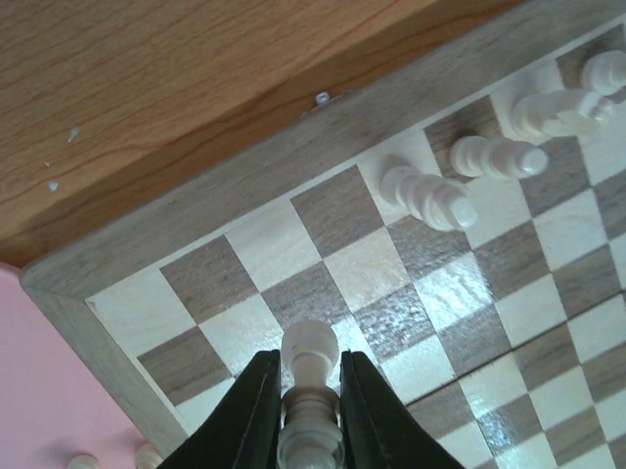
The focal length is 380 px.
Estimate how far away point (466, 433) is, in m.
0.198
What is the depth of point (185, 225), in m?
0.154
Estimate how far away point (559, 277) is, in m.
0.181
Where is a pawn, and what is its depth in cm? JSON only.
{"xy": [501, 158], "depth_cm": 12.9}
